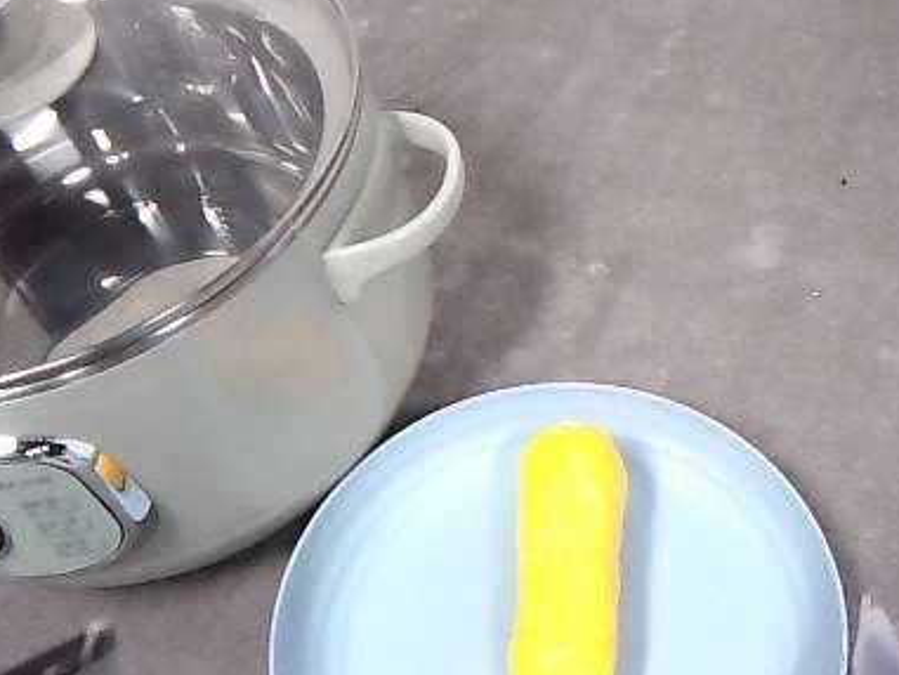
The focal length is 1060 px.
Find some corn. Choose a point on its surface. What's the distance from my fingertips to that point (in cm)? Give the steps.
Where the fingertips would meet: pixel (499, 655), depth ≈ 13.4 cm
Corn: pixel (569, 598), depth ≈ 35.8 cm
Ahead = object depth − fingertip depth = 35.8 − 13.4 = 22.4 cm
Right of the fingertips ≈ 2.4 cm
Down from the fingertips ≈ 2.4 cm
Total distance = √(ahead² + right² + down²) = √(22.4² + 2.4² + 2.4²) = 22.7 cm
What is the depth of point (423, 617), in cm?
39.8
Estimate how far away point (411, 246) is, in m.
0.35
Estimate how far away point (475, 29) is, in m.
0.60
